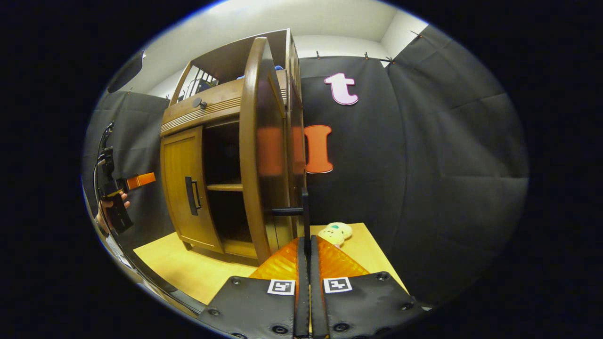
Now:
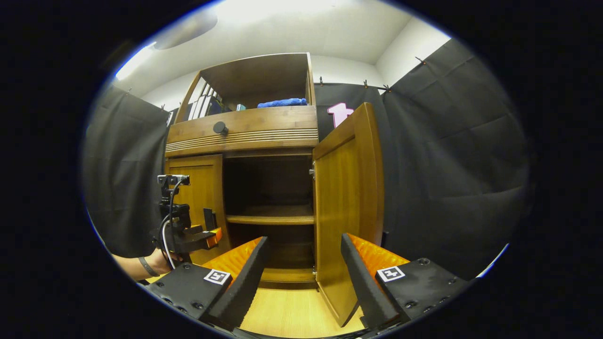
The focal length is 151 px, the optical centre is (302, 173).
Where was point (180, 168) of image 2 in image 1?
[171, 144]
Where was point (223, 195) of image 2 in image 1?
[202, 163]
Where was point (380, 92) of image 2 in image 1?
[384, 64]
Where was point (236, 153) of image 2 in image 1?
[214, 122]
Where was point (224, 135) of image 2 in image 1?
[203, 108]
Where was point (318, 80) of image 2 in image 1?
[314, 54]
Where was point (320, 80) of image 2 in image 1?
[317, 54]
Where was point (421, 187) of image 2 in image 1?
[432, 163]
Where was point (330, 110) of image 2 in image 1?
[327, 80]
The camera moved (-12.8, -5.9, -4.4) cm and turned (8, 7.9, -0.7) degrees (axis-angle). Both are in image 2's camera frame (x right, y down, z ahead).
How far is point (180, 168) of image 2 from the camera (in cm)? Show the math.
Same point in image 1: (171, 144)
Lens distortion: too large to triangulate
Depth by eye ≈ 38.1 cm
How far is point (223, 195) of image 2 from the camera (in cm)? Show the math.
Same point in image 1: (202, 163)
Lens distortion: too large to triangulate
Depth by eye ≈ 39.1 cm
